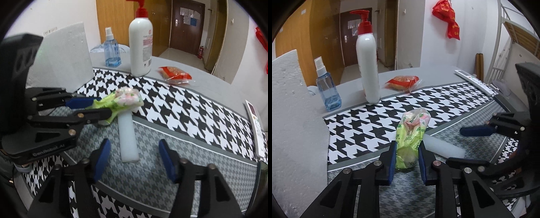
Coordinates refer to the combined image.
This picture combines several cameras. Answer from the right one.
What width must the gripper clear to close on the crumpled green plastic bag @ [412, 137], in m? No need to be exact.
0.03 m.
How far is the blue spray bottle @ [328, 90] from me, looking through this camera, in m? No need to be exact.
0.17 m.
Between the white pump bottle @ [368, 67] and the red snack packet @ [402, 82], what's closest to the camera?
The white pump bottle.
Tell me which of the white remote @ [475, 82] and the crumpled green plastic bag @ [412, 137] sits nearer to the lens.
The crumpled green plastic bag.
